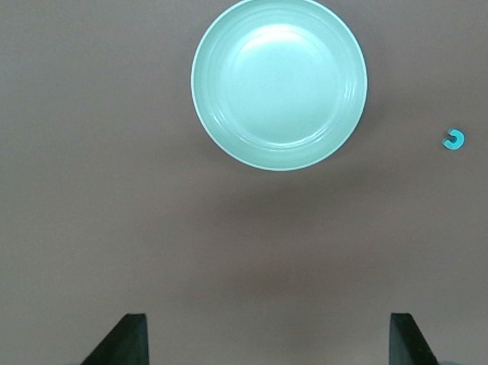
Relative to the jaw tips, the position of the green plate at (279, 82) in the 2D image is higher.
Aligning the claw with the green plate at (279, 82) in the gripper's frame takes 1.0 cm left and 12.7 cm up.
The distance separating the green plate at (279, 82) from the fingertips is 36.7 cm.
